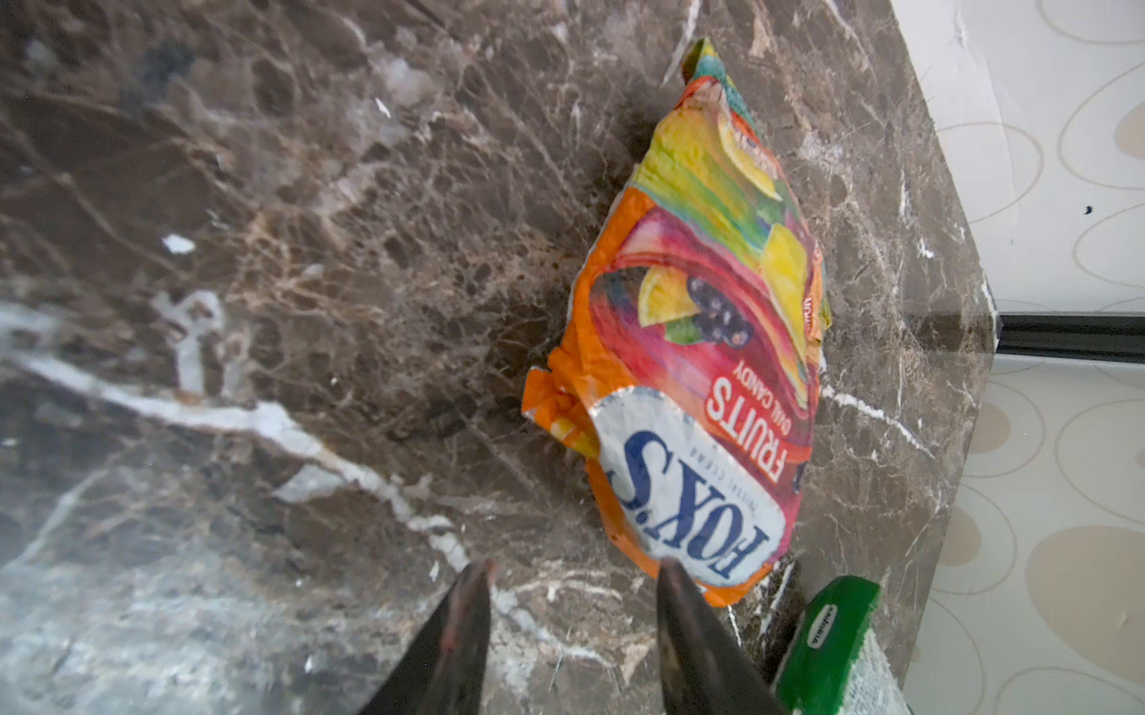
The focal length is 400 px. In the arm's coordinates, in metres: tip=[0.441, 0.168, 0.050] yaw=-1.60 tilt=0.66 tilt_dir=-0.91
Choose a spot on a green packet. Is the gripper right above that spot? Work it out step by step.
Green packet: at (830, 644)
Going straight down, the gripper lands at: (507, 518)
Error right in the image ≈ 0.156 m
Error up in the image ≈ -0.087 m
Image right, in the arm's axes = (cos(yaw), sin(yaw)) = (cos(-1.60), sin(-1.60)) = (-0.029, -1.000)
Image up, in the arm's axes = (-sin(yaw), cos(yaw)) = (1.000, -0.029)
Move = error right × image right + error up × image up = 0.156 × (-0.029, -1.000) + (-0.087) × (1.000, -0.029) = (-0.092, -0.153) m
Goal = tip + move = (0.441, 0.168) + (-0.092, -0.153) = (0.349, 0.015) m
Length of the move = √((-0.092)² + (-0.153)²) = 0.179 m
Lined up (within 0.02 m)? 0.179 ≥ 0.02, so no
